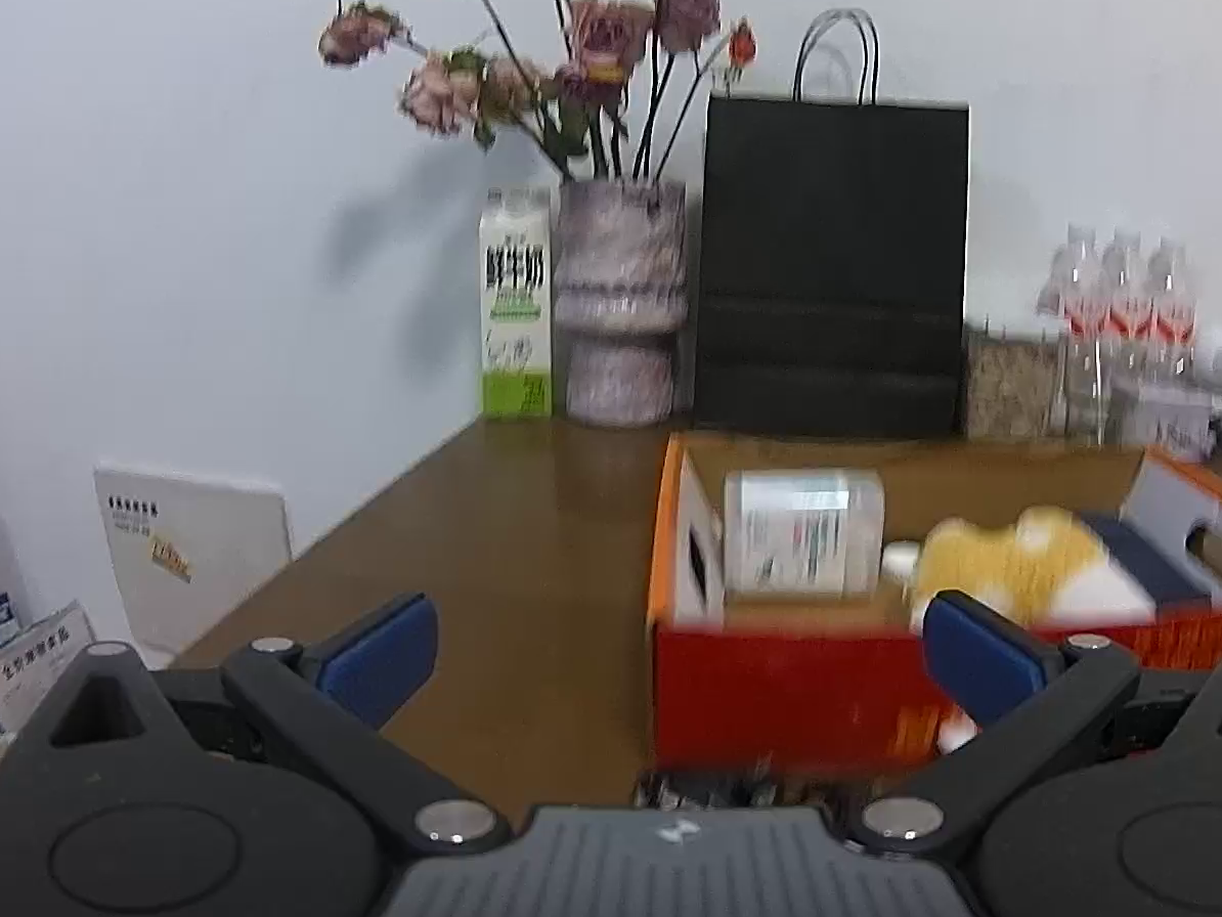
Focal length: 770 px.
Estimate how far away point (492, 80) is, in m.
0.703
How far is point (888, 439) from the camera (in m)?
0.726
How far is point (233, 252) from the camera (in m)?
0.892
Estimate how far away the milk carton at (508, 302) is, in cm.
79.3
